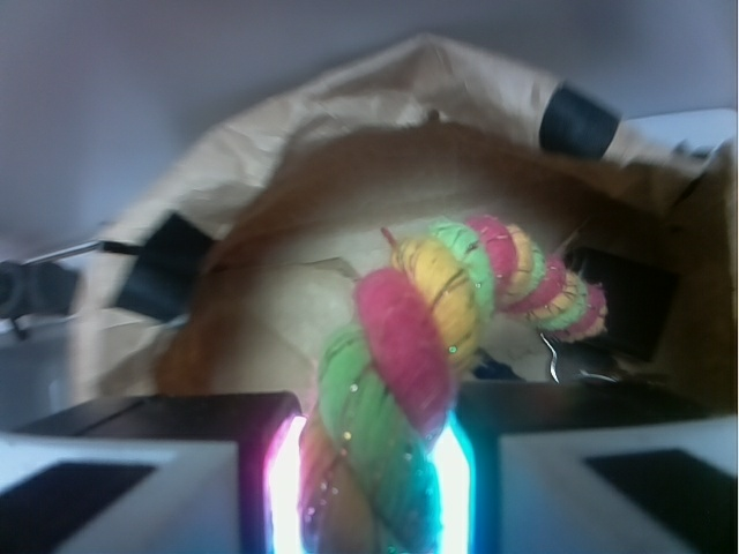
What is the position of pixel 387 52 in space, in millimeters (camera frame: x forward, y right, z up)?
(174, 17, 108)

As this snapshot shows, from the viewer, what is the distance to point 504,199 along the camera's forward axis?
0.21 metres

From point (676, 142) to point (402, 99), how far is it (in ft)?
0.63

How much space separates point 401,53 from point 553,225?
0.12 meters

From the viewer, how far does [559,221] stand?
0.663 ft

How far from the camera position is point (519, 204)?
0.21 meters

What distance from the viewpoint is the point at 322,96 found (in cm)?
17.4

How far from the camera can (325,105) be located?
173 millimetres

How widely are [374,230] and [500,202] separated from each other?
71 mm

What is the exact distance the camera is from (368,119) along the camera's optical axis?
17.3cm

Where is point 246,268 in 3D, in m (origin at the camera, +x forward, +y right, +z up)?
(0.225, -0.062, 0.008)

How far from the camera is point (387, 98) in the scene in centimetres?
17.5

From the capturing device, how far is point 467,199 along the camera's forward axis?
0.692 ft

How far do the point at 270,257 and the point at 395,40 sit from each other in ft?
0.42
